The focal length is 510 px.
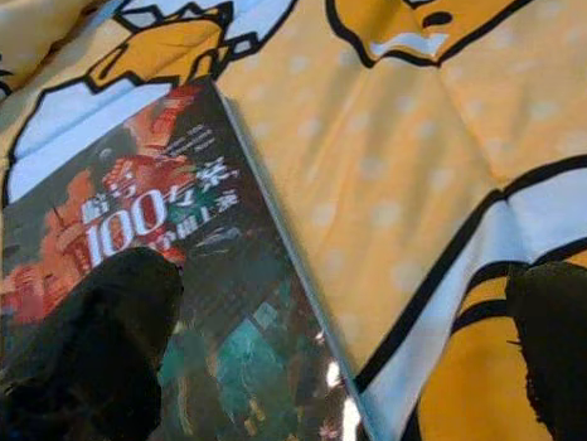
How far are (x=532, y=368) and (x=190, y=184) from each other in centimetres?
17.2

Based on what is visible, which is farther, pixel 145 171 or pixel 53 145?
pixel 53 145

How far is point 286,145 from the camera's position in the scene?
23.8 centimetres

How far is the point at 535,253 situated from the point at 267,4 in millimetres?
225

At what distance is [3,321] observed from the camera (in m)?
0.241

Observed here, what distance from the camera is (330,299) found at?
185 millimetres

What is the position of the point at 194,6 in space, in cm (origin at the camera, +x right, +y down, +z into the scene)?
(-6.5, -14.0, 34.2)

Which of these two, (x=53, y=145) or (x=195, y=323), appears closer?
(x=195, y=323)

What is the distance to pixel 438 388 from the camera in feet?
0.501

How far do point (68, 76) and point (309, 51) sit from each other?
172mm

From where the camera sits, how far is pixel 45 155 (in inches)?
12.03

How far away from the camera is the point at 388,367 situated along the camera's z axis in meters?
0.164

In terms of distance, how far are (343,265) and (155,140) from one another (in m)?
0.125

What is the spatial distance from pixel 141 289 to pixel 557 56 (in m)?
0.204

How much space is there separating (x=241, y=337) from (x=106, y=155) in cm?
14.2

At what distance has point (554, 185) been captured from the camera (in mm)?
178

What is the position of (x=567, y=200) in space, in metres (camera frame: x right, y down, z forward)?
(0.094, -0.007, 0.173)

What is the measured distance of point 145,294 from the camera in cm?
8.8

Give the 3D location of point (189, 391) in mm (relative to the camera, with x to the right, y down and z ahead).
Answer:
(-37, 60, 180)

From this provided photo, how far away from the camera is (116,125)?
300mm

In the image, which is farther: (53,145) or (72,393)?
(53,145)

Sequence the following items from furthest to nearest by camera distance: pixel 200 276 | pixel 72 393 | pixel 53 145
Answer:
pixel 53 145
pixel 200 276
pixel 72 393

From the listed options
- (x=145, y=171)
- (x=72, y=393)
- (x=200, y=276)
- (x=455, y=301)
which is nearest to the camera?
(x=72, y=393)
